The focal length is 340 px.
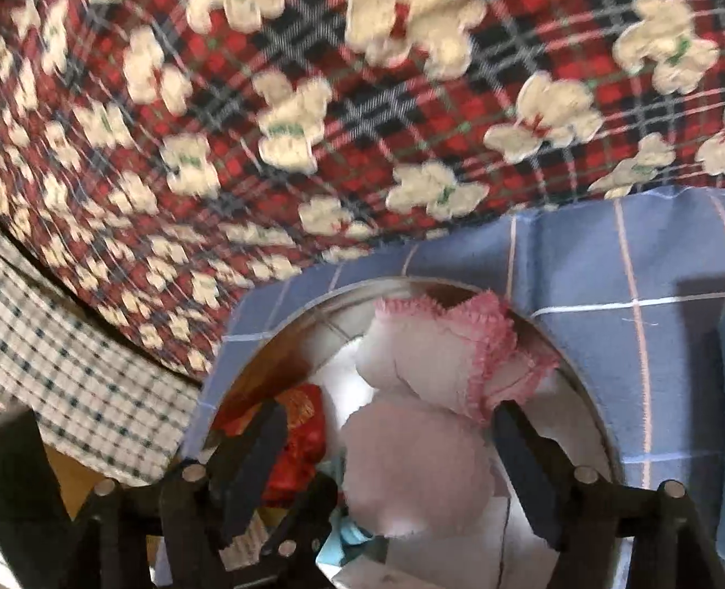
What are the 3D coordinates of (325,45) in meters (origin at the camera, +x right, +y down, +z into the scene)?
(-0.023, -0.138, 0.149)

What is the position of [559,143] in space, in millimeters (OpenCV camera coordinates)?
(123, -100, 174)

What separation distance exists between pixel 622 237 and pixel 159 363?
92.3cm

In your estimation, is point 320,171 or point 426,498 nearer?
point 426,498

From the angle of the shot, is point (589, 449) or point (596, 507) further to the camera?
point (589, 449)

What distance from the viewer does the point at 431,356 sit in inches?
5.73

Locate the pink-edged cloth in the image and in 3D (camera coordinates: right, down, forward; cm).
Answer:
(439, 354), at (3.3, 2.6, 14.2)

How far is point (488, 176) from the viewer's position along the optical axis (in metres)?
0.215

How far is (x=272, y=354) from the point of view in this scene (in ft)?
0.820

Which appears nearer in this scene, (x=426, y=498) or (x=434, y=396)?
(x=426, y=498)

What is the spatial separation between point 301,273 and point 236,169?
18.1cm

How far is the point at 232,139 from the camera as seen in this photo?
21.9 cm

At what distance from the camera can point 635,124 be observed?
140mm

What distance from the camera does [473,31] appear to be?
128mm

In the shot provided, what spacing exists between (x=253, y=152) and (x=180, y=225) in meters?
0.165

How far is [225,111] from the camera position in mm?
195

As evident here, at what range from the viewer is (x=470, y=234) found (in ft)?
0.872

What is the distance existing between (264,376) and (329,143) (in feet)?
0.590
